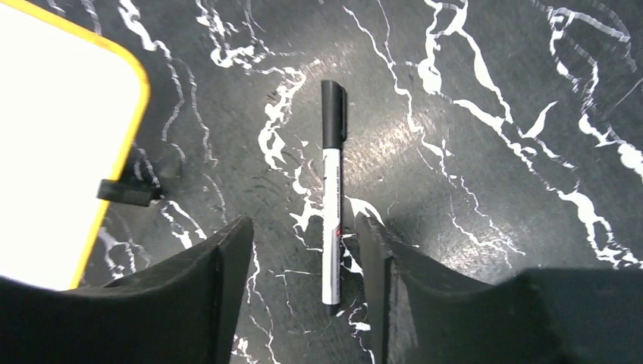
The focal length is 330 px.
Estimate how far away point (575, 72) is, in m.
0.17
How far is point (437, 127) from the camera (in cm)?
19.0
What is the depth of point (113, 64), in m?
0.18
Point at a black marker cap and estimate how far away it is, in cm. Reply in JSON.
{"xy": [334, 92], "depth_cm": 20.3}
